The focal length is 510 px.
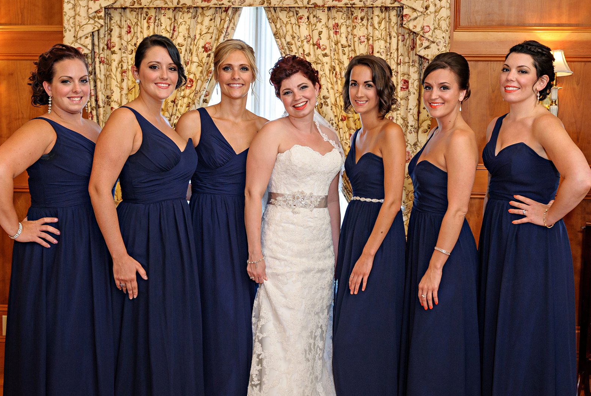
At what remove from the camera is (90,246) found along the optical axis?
2.34m

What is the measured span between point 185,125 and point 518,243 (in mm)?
1691

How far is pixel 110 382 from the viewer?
2.35 metres

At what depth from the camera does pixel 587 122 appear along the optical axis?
3.68 meters

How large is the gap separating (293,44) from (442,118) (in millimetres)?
1623

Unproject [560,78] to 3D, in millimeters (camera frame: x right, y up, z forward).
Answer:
(1869, 847, 3667)

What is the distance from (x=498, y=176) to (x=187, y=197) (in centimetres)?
170

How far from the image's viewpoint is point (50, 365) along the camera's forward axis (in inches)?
88.9

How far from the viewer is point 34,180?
229cm

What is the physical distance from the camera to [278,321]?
8.29 feet

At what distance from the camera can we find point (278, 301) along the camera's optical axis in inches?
99.1

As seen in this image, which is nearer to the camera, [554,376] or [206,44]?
[554,376]

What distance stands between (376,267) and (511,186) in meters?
0.72

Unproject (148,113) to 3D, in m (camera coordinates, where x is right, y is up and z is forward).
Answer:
(-0.69, 0.40, 2.40)

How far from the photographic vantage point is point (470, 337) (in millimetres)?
2409

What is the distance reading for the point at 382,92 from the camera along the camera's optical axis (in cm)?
252

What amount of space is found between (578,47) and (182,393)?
340 cm

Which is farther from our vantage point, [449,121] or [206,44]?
[206,44]

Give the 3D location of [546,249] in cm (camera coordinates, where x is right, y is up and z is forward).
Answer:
(113, -23, 235)

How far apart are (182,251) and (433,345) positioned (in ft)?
4.05

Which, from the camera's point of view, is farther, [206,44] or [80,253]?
[206,44]
